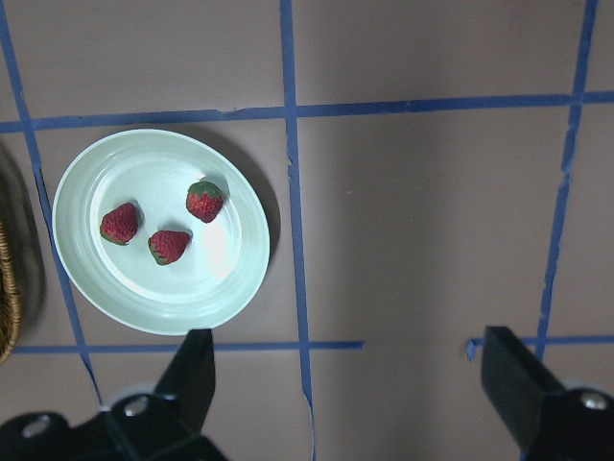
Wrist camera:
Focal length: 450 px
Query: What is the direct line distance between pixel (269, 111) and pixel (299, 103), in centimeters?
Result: ~2.8 cm
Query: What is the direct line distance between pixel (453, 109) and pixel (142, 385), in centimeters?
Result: ~42.5 cm
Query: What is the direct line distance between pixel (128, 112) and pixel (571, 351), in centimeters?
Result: ~48.2 cm
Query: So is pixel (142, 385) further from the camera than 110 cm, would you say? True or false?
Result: false
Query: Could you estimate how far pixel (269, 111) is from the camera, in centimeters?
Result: ~38.5 cm
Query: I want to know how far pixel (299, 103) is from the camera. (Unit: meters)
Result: ~0.382 m
